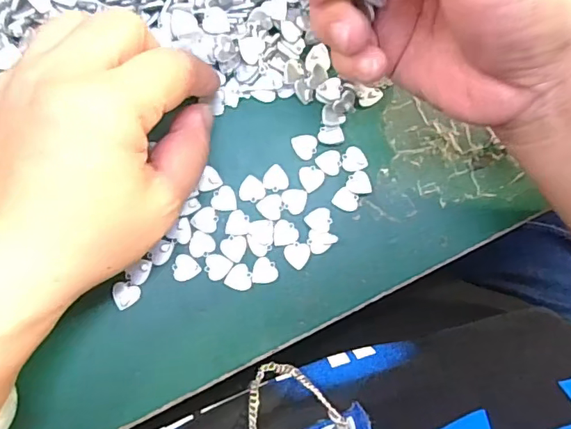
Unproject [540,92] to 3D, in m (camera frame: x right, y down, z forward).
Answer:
(0.092, -0.044, 0.187)

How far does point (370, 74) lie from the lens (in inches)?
7.88

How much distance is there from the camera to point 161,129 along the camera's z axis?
212 mm

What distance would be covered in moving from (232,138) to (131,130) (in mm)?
80

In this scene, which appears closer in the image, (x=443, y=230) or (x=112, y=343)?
(x=112, y=343)

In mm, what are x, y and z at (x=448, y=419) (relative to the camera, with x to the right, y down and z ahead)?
(50, 63, 159)

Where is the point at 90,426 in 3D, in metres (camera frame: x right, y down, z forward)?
(-0.088, 0.095, 0.230)

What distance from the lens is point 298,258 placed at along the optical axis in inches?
9.73

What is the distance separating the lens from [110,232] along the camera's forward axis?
0.180 m

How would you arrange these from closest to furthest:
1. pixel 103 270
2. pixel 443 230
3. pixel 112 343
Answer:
pixel 103 270
pixel 112 343
pixel 443 230

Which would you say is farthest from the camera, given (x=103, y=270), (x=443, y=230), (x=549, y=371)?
(x=443, y=230)

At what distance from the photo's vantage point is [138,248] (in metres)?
0.194

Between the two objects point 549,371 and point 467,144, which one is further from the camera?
point 467,144

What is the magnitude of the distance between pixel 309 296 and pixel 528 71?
13.4 centimetres

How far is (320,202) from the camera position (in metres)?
0.250

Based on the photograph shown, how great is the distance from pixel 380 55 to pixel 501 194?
0.111 meters

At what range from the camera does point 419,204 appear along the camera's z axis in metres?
0.257

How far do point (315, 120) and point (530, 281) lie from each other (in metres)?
0.243

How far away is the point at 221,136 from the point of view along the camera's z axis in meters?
0.250

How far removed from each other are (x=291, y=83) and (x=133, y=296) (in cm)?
12.6

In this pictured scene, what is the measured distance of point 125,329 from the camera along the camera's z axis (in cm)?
23.5

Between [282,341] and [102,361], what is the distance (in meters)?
0.083

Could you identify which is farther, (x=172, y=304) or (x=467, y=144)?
(x=467, y=144)
